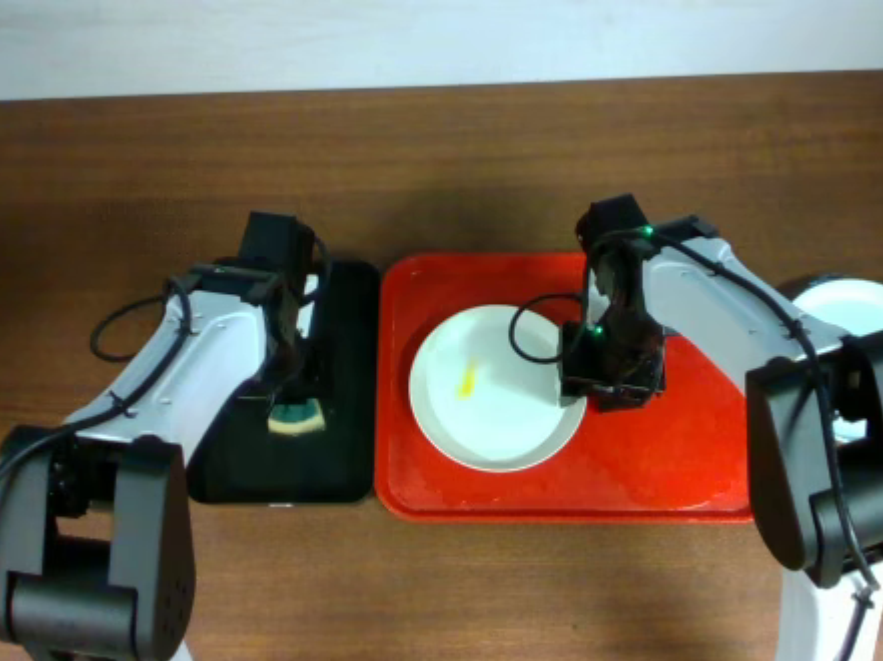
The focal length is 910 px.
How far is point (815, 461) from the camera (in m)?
0.517
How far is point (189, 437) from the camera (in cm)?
54.4
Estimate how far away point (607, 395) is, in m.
0.859
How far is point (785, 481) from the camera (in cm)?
51.9
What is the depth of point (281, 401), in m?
0.845
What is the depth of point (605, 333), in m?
0.819
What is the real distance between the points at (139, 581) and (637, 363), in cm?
49.2
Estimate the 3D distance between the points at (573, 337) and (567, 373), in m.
0.042
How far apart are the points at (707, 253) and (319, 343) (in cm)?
36.0
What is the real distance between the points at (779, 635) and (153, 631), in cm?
43.0
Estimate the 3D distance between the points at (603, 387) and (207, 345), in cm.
40.1
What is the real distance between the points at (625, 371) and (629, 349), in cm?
2.6
